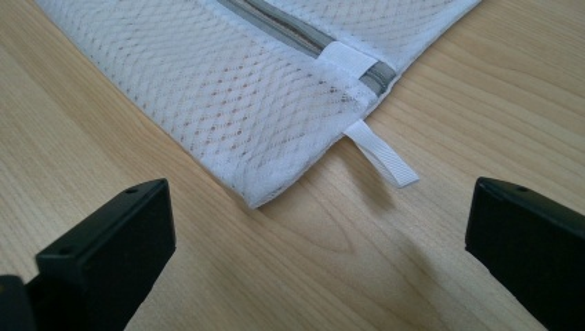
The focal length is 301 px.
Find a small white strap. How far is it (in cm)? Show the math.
Position in the image: (382, 153)
Opposite edges: (351, 126), (409, 183)
Span in the image = sqrt((409 - 351)^2 + (183 - 126)^2) = 81 px
True span ≈ 3.4 cm
Depth = focal length * true span / span in the image = 301 * 3.4 / 81 = 12.6 cm
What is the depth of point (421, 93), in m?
0.15
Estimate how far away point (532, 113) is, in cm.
14.0
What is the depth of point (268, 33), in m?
0.16
